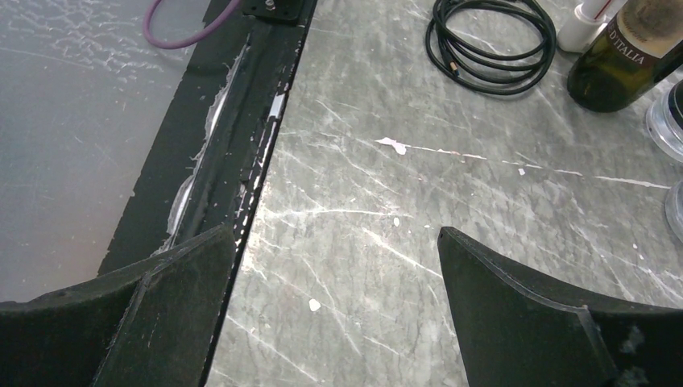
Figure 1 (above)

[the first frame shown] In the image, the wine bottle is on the right.
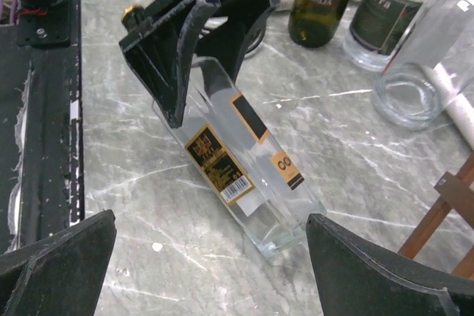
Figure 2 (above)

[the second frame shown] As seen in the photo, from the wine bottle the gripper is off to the left.
